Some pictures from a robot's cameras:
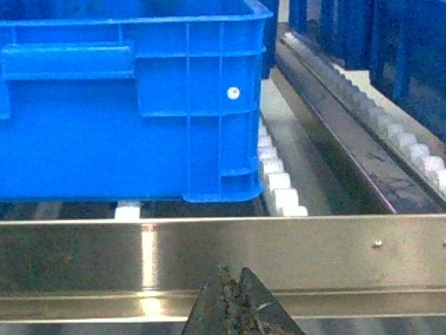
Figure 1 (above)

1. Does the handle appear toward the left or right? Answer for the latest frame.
left
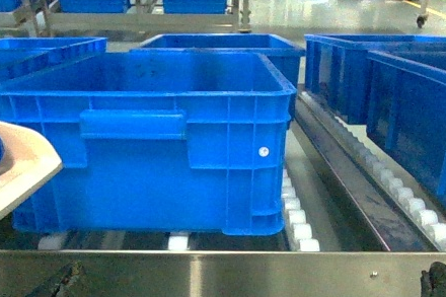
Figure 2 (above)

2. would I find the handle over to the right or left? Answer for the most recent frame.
left
